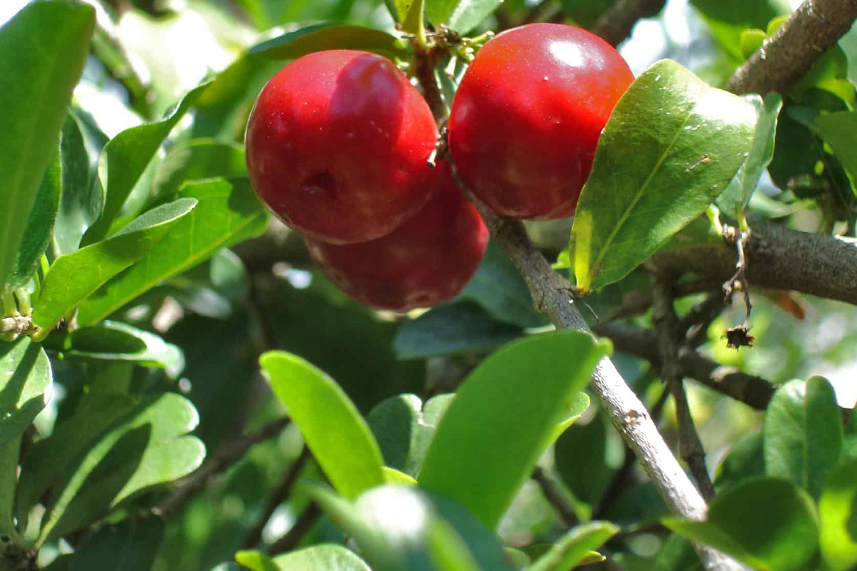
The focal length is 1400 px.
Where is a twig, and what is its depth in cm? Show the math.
Position in the image: (676, 387)
Edges: (656, 281), (705, 498)
Size in pixels = √((705 − 656)² + (498 − 281)²) = 222 px
Actual size ≈ 2.8 cm
Distance from the camera = focal length × actual size / size in pixels = 1400 × 2.8 / 222 = 17.7 cm
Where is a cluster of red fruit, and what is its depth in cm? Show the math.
Position in the image: (389, 140)
Edges: (269, 208), (629, 82)
Size in pixels = √((629 − 269)² + (208 − 82)²) = 381 px
Actual size ≈ 4.3 cm
Distance from the camera = focal length × actual size / size in pixels = 1400 × 4.3 / 381 = 15.8 cm
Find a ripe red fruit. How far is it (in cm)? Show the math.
Position in the image: (534, 118)
Edges: (493, 208), (577, 27)
Size in pixels = √((577 − 493)² + (208 − 27)²) = 200 px
Actual size ≈ 2.2 cm
Distance from the camera = focal length × actual size / size in pixels = 1400 × 2.2 / 200 = 15.4 cm
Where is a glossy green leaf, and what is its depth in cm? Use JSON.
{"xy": [10, 132], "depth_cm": 13.1}
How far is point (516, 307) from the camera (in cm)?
19.1
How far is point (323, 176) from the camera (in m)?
0.157
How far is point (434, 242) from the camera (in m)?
0.175
